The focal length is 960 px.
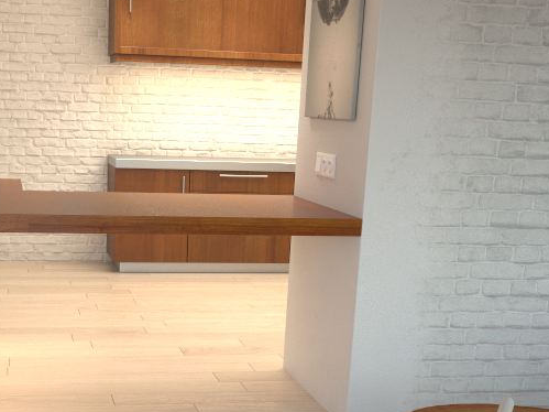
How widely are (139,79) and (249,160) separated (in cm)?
114

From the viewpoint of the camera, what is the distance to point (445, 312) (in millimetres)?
4227

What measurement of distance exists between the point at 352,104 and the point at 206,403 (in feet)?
4.89

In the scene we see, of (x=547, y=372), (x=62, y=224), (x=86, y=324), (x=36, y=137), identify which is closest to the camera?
(x=62, y=224)

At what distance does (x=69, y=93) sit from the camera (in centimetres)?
806

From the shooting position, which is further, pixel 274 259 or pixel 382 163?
pixel 274 259

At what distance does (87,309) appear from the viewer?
6.33m

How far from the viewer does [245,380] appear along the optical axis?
4.83m

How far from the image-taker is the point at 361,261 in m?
4.10

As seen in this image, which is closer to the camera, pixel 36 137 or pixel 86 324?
pixel 86 324

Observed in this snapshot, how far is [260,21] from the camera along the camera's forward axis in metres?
8.04

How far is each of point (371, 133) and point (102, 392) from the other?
1730 millimetres

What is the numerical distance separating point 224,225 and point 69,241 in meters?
4.54

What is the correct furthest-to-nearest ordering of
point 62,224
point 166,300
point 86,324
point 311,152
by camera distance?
point 166,300
point 86,324
point 311,152
point 62,224

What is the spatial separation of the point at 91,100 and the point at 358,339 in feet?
15.2

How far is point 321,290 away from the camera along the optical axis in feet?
14.9

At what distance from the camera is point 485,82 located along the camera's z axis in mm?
4155

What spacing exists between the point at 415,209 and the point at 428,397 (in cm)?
84

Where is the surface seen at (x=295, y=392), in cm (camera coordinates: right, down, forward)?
(11, 91, 467)

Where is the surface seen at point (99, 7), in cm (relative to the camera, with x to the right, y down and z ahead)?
(-143, -159, 806)

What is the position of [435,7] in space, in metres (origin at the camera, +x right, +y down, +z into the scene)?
(0.63, -0.77, 4.06)

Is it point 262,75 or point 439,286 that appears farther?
point 262,75

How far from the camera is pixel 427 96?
4.09 m
